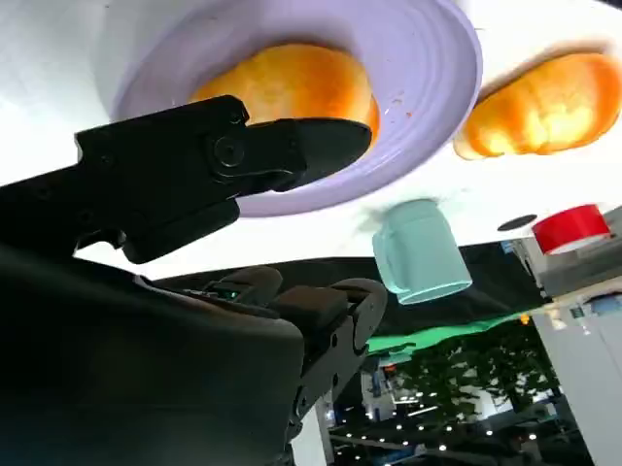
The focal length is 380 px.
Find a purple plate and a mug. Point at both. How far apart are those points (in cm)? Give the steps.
Purple plate: at (418, 50), depth ≈ 19.4 cm
Mug: at (420, 262), depth ≈ 37.7 cm
Gap in the image plane ≈ 13.2 cm
Depth gap = 37.7 - 19.4 = 18.3 cm
Straight-line distance = √(gap in the image plane² + depth gap²) = √(13.2² + 18.3²) = 22.6 cm
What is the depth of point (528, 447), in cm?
418.3
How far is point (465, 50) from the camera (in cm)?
18.3
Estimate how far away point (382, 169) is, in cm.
28.1
